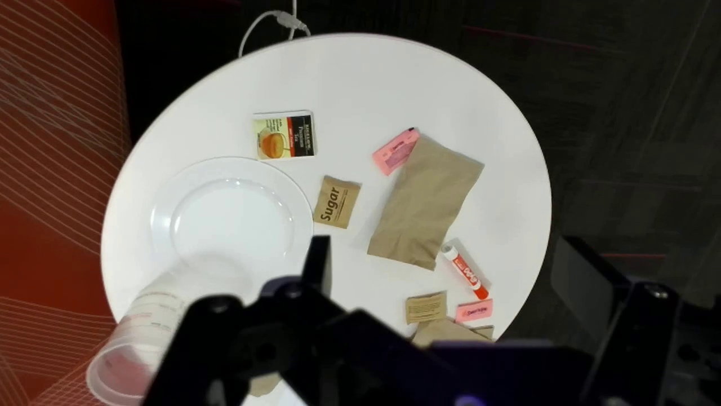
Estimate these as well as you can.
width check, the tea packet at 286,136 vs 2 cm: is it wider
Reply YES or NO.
YES
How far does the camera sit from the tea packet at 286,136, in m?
0.468 m
